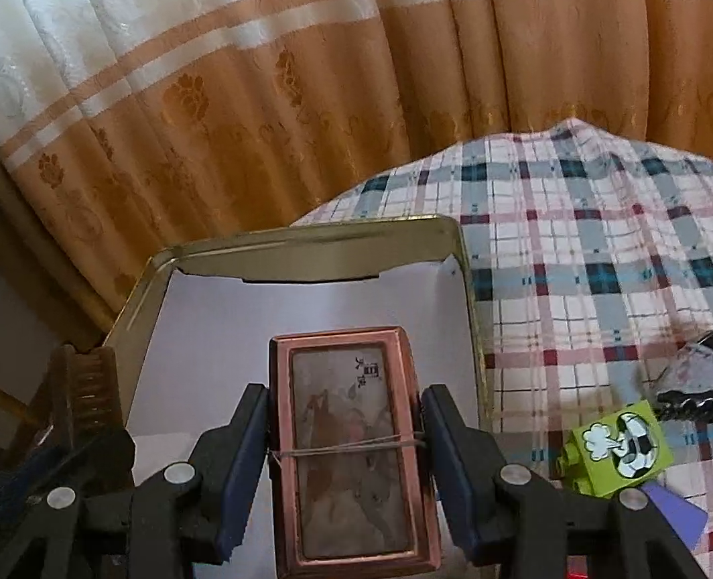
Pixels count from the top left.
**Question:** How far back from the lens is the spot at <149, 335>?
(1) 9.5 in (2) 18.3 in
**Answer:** (1)

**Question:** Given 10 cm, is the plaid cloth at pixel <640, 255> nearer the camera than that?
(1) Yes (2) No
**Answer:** (2)

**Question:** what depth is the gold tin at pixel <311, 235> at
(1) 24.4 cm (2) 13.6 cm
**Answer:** (1)

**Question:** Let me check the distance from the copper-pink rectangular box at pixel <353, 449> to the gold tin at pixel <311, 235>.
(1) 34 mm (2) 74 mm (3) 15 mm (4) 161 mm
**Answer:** (4)

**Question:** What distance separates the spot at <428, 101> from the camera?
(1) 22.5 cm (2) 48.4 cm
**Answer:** (2)

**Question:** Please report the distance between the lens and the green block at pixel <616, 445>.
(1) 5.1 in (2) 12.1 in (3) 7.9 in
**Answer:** (1)

